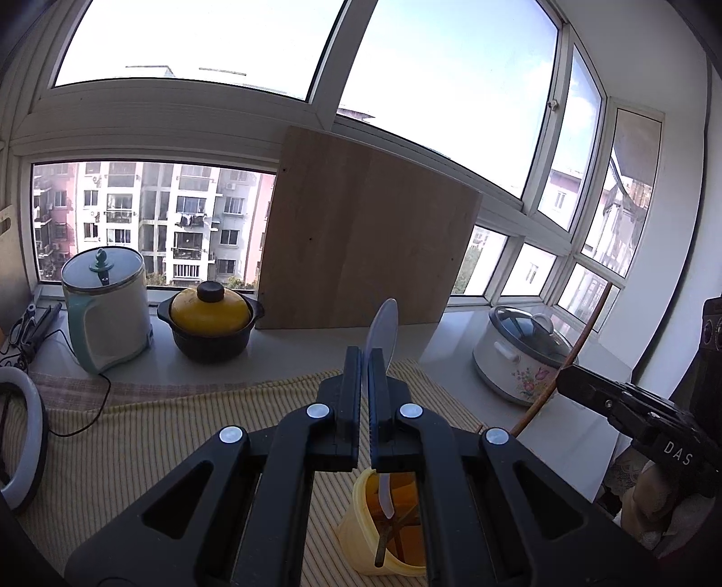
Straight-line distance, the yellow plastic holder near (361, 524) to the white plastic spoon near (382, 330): 6.4 inches.
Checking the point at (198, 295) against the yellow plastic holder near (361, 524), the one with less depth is the yellow plastic holder near (361, 524).
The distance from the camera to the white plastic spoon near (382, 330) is 5.6 inches.
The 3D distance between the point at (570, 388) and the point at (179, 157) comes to 23.6 inches.
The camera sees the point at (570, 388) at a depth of 4.9 inches.
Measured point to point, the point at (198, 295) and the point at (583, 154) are 77.8 inches apart.
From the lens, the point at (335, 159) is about 19.3 inches away.
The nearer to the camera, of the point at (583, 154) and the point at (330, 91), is the point at (330, 91).
